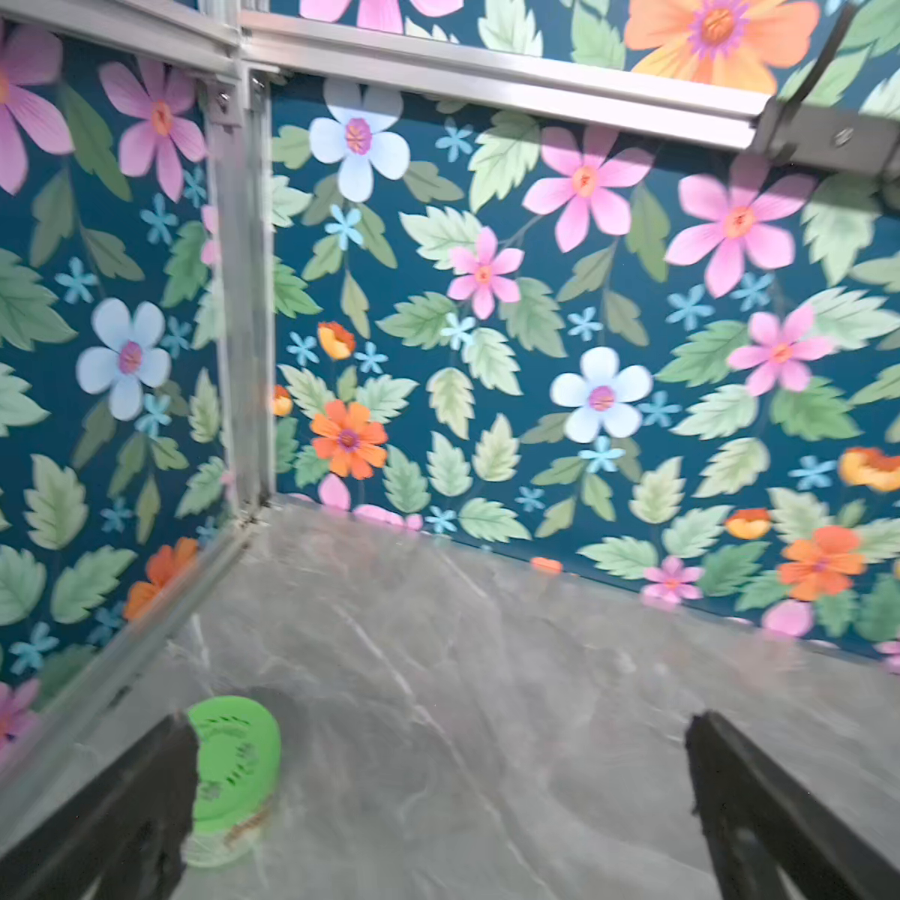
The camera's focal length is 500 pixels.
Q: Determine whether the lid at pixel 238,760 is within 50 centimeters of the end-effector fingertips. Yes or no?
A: yes
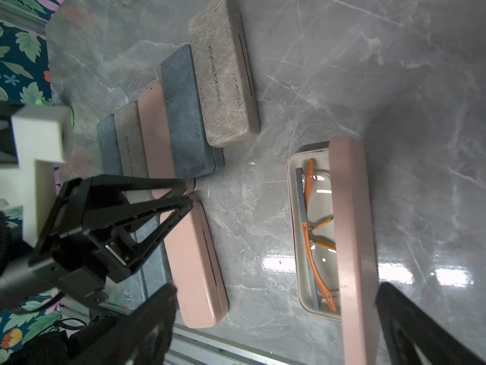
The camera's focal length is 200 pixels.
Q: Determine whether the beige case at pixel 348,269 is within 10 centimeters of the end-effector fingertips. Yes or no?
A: yes
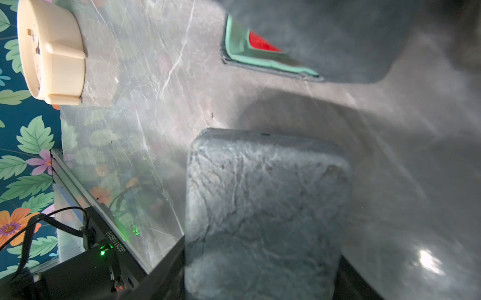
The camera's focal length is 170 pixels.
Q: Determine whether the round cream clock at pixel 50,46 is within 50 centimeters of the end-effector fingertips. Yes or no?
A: yes
